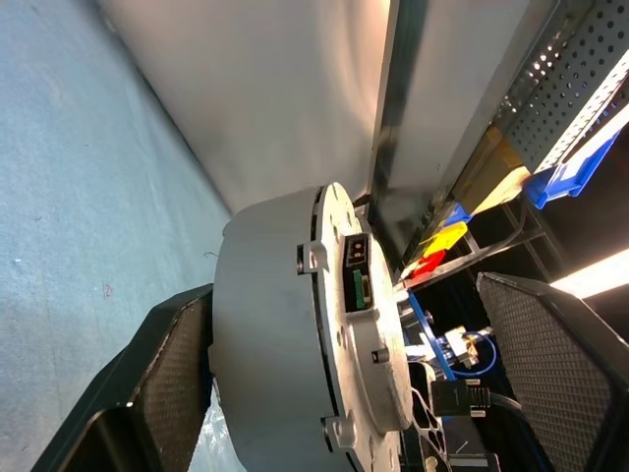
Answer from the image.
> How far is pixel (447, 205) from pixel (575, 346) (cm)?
73.3
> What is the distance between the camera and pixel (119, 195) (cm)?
34.8
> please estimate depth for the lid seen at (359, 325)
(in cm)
8.6
